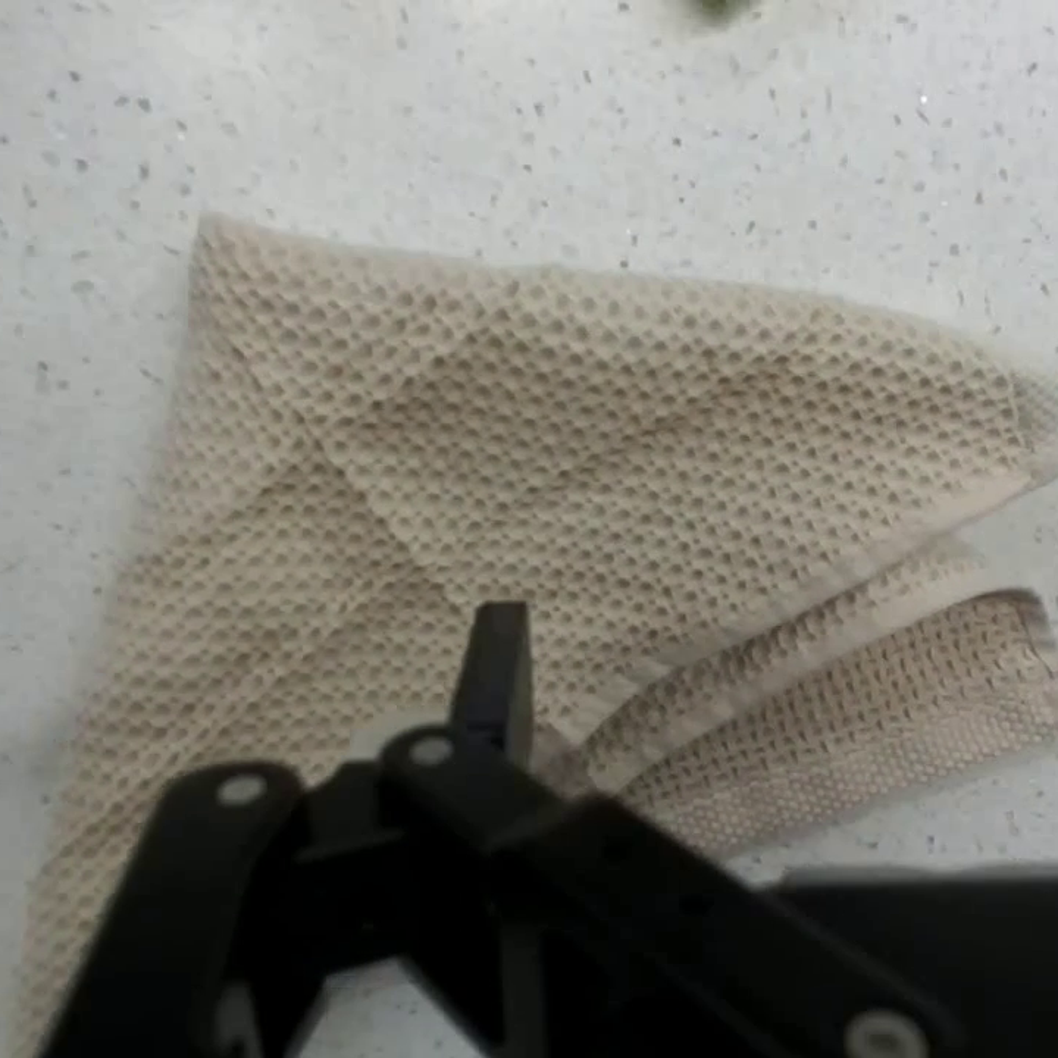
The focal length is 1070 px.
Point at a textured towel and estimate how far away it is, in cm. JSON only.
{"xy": [670, 457], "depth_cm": 24.6}
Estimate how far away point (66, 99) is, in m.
0.243
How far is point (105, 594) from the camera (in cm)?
26.7
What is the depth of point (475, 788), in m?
0.104
